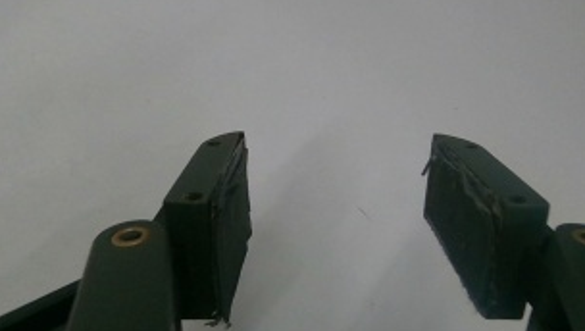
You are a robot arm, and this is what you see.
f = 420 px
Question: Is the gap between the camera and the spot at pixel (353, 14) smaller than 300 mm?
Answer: Yes

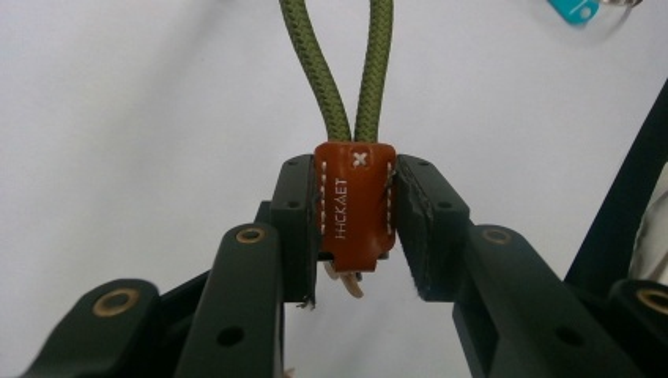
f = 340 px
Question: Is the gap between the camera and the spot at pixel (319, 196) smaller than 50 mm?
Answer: No

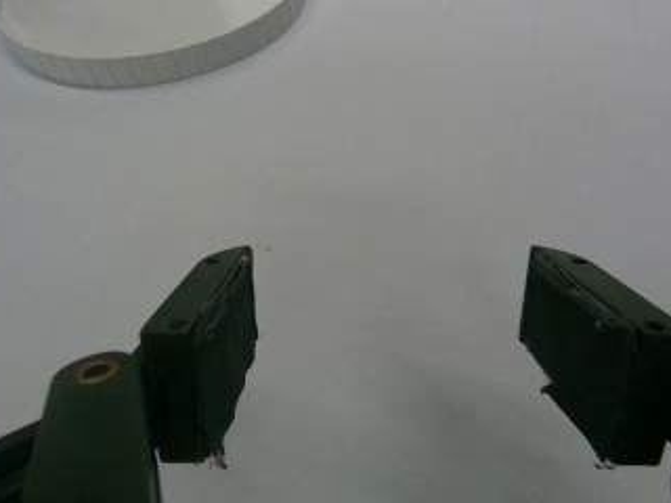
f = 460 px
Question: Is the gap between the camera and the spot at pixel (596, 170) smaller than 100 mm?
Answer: No

